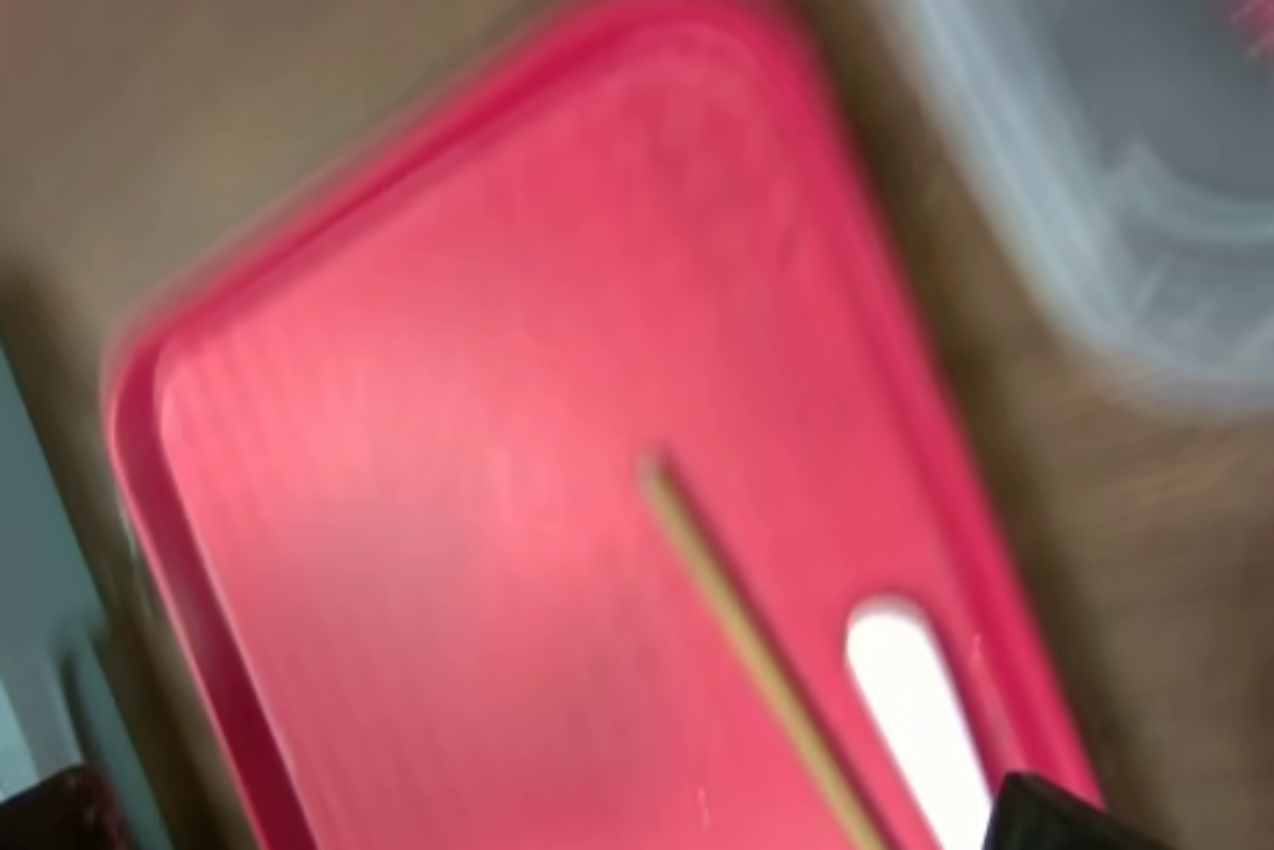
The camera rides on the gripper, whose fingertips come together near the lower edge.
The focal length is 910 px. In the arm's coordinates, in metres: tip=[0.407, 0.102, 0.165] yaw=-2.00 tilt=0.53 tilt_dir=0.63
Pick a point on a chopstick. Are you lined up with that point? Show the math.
Chopstick: pixel (676, 511)
Where the gripper would land: (845, 512)
Gap right in the picture ~ -0.048 m
Gap up in the picture ~ -0.005 m
Picture right, in the arm's axes = (cos(yaw), sin(yaw)) = (cos(-2.00), sin(-2.00)) = (-0.416, -0.909)
Picture up, in the arm's axes = (-sin(yaw), cos(yaw)) = (0.909, -0.416)
Move = gap right * picture right + gap up * picture up = -0.048 * (-0.416, -0.909) + (-0.005) * (0.909, -0.416) = (0.015, 0.046) m
Target = tip + move = (0.407, 0.102) + (0.015, 0.046) = (0.422, 0.148) m
Length of the move = sqrt(0.015**2 + 0.046**2) = 0.048 m
Lined up (within 0.02 m)? 0.048 >= 0.02, so no
